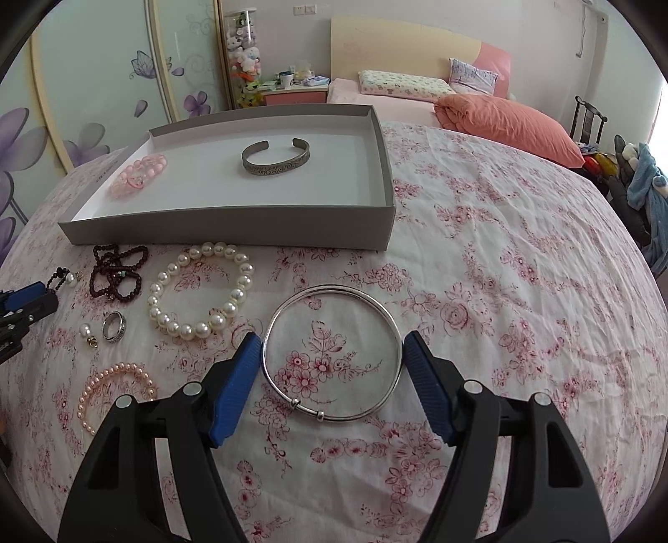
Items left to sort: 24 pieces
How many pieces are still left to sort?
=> There are 24 pieces left to sort.
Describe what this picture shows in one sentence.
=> A gripper with blue-padded fingers is positioned around a silver bangle on a floral cloth, with other jewellery and a shallow grey-and-white tray nearby and a bed in the background.
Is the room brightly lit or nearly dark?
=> Brightly lit
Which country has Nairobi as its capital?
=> Kenya
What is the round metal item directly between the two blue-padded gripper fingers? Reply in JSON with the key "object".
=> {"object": "silver bangle"}
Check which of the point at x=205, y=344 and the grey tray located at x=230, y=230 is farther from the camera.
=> The grey tray located at x=230, y=230.
